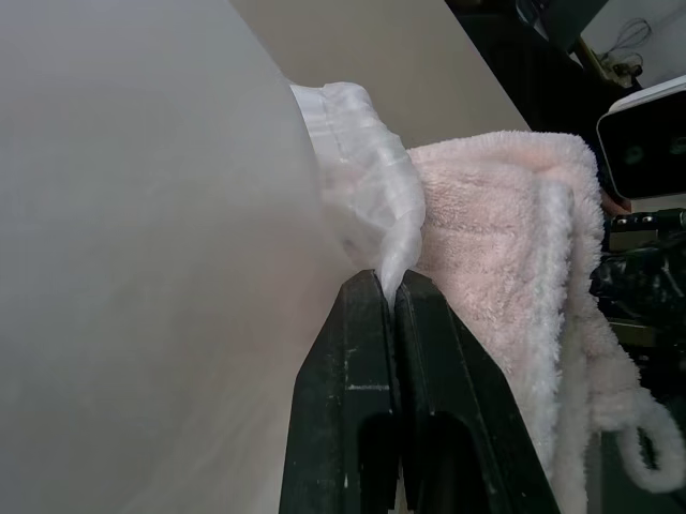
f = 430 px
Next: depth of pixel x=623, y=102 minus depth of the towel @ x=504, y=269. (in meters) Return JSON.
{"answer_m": 0.055}

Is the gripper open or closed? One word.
Closed

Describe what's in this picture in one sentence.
A black two-jaw gripper is pinching a thin, white, translucent piece of material next to a folded, fluffy pink cloth, with dark equipment at the right edge.

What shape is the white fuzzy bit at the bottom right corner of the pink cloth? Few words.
a small loop

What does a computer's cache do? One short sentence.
It keeps frequently used data somewhere fast so it can be fetched more quickly.

